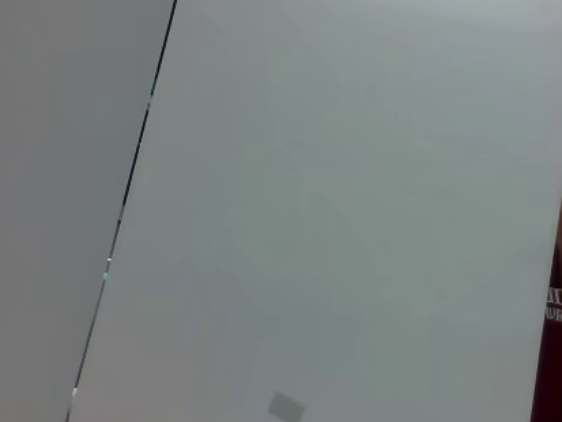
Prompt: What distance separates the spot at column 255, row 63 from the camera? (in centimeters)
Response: Somewhere near 83.5 centimeters.

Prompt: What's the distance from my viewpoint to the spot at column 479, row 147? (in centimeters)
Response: 77.8 centimeters.

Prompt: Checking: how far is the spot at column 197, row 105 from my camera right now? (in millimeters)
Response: Around 830 millimeters.

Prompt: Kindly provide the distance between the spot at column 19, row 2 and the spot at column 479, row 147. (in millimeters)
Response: Roughly 424 millimeters in a straight line.

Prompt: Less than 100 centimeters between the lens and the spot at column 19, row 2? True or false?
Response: true

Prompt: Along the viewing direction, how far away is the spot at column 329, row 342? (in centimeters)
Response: The camera is 74.8 centimeters from the spot at column 329, row 342.

